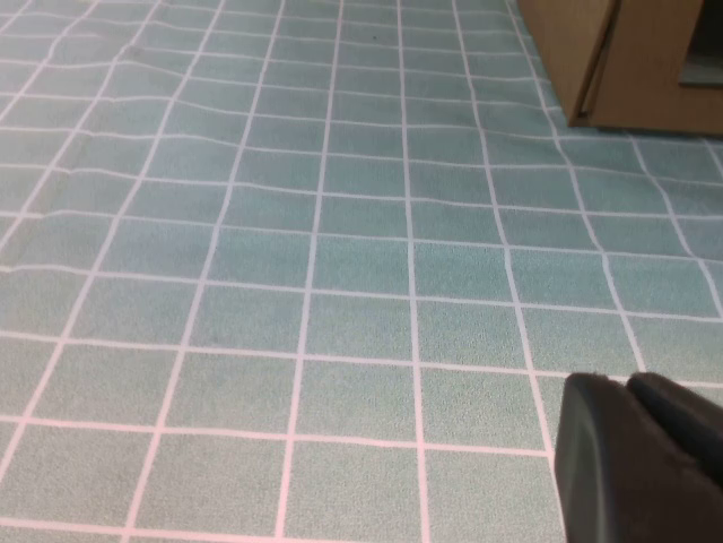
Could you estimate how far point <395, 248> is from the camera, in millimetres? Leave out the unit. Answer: 334
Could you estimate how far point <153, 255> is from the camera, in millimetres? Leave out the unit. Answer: 317
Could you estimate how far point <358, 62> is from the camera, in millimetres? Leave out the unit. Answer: 485
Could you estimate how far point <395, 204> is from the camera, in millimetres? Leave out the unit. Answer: 362
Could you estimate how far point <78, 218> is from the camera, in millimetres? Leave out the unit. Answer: 332
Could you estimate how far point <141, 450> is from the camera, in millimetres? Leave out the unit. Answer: 240
